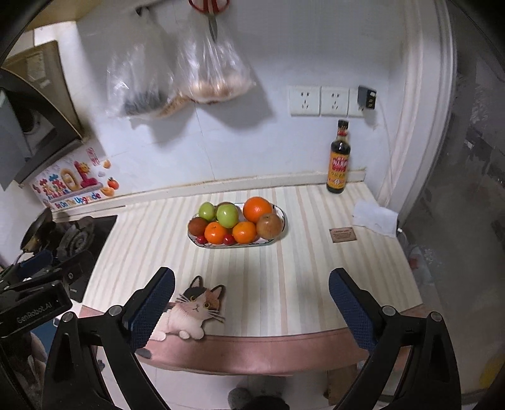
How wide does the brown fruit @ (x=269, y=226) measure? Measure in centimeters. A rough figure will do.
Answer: 6 centimeters
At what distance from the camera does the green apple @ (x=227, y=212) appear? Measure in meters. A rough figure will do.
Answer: 0.48 meters
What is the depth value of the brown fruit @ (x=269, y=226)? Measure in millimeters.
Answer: 447 millimeters
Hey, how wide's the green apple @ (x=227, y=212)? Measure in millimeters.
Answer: 54 millimeters
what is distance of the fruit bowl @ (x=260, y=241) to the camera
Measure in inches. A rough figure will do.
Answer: 20 inches
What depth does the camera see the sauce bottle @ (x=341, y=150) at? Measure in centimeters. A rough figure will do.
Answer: 50 centimeters
